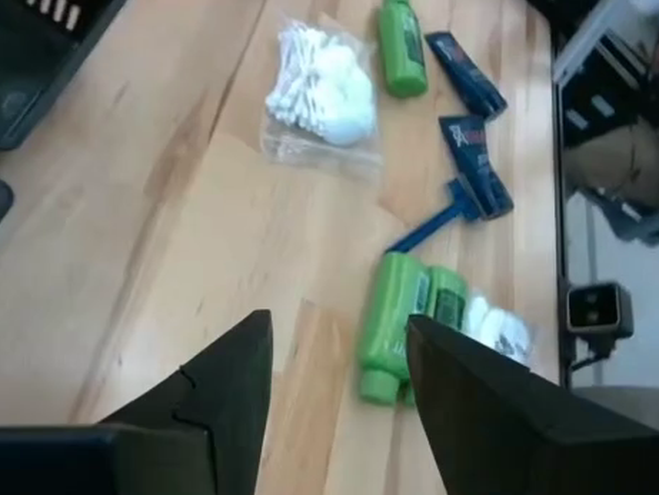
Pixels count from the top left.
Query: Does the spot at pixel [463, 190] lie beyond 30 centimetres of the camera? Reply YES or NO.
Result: YES
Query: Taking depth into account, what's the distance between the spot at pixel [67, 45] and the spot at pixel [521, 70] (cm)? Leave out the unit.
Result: 48.6
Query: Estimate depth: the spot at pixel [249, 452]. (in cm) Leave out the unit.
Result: 8.1
